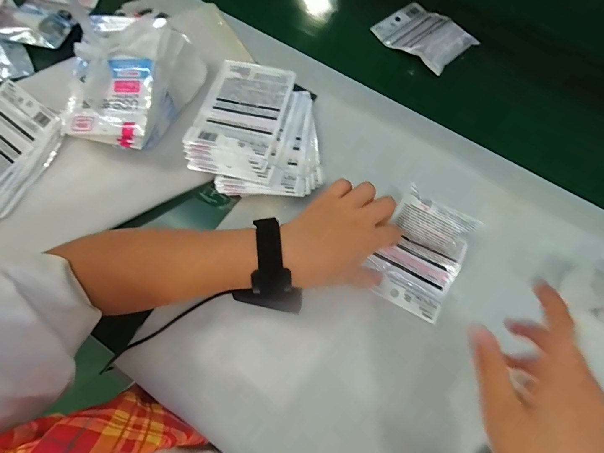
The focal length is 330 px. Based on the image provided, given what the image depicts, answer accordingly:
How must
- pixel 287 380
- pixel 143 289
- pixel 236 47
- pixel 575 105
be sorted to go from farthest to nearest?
1. pixel 575 105
2. pixel 236 47
3. pixel 287 380
4. pixel 143 289

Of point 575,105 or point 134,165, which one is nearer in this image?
point 134,165

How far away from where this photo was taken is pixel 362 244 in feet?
1.063

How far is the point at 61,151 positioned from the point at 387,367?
0.458 metres

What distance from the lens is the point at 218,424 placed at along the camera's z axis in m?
0.324

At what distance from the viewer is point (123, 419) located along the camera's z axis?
253 mm

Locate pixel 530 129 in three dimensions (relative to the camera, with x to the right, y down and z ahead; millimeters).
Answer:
(423, -179, 617)

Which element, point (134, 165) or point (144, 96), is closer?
point (144, 96)

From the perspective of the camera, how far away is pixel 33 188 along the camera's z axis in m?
0.400

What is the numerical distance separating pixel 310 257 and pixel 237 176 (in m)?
0.140

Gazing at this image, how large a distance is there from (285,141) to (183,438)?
32.0 centimetres

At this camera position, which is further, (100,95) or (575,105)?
(575,105)

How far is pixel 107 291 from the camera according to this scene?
29.9 cm

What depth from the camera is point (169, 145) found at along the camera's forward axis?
41.4 cm

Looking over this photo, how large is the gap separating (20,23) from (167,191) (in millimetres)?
334

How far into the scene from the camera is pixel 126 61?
1.268 ft

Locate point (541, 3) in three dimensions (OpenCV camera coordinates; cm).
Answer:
(40.6, -37.7, 56.5)

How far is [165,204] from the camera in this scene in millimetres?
409

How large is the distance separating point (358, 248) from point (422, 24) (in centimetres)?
39.7

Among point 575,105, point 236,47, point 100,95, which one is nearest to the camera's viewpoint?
point 100,95

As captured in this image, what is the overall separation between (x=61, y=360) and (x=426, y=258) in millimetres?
352

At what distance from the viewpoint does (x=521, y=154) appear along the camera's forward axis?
626 millimetres

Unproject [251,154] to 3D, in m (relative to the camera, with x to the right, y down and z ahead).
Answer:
(-0.059, -0.085, 0.393)
